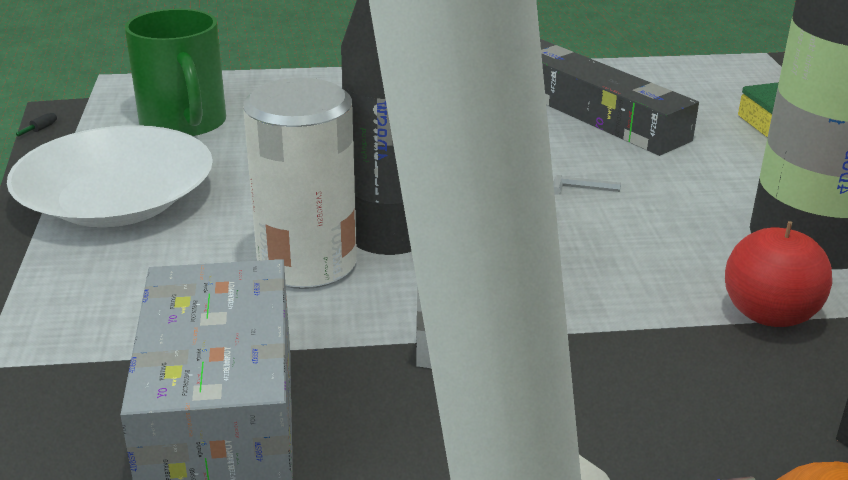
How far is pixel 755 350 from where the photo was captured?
615 millimetres

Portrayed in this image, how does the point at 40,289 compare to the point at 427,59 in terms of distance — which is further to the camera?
the point at 40,289

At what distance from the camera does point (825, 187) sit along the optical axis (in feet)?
2.173

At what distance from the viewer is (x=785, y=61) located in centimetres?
66.4

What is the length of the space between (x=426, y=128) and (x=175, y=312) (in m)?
0.325

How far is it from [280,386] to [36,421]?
0.160 m

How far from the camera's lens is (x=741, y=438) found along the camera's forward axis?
0.549 m

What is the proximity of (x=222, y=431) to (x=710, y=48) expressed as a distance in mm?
2451

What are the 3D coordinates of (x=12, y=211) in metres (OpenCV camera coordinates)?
(-0.299, -0.021, 0.747)

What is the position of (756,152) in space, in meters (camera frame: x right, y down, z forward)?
(0.271, -0.071, 0.839)

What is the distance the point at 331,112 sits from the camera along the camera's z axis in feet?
1.998

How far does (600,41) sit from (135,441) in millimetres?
2422

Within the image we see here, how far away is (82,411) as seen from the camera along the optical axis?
0.563 meters

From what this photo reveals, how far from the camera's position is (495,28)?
233 mm

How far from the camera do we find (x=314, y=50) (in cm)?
266.4

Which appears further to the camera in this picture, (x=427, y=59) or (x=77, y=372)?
(x=77, y=372)

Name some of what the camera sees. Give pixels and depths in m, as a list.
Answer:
- box (211, 375): 0.492 m
- hex key (584, 184): 0.781 m

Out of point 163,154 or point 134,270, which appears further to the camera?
point 163,154
